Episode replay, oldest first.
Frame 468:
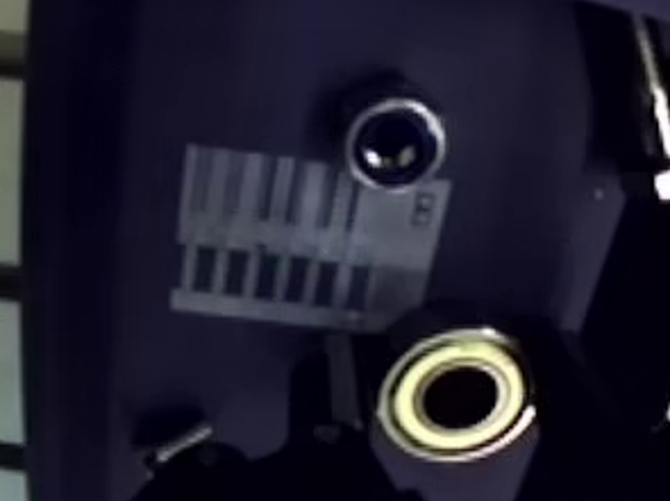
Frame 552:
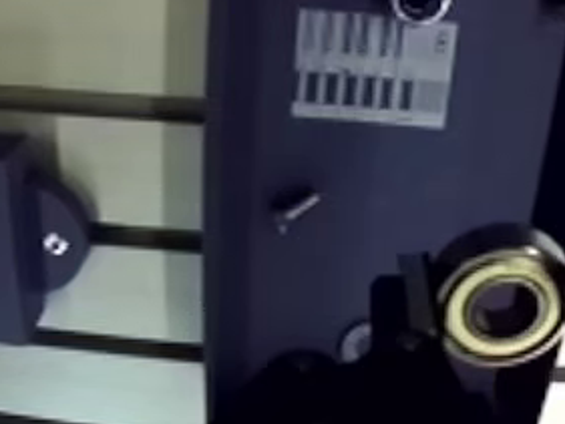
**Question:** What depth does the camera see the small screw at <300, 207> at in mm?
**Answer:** 259 millimetres

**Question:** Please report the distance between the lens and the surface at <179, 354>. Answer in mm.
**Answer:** 307 millimetres

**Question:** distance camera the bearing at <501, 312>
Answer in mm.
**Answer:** 177 millimetres

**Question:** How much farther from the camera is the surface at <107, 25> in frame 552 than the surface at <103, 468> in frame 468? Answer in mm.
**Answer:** 55 millimetres

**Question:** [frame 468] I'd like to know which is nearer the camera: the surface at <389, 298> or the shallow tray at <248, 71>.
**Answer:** The shallow tray at <248, 71>

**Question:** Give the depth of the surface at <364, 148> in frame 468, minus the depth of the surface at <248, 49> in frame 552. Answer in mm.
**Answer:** -89 millimetres

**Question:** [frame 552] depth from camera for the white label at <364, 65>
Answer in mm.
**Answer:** 242 millimetres

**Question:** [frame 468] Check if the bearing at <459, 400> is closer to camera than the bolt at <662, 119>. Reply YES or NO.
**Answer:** NO

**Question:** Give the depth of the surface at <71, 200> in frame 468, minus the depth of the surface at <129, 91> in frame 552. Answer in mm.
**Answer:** -109 millimetres

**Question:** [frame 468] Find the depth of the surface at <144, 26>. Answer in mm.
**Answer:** 148 millimetres

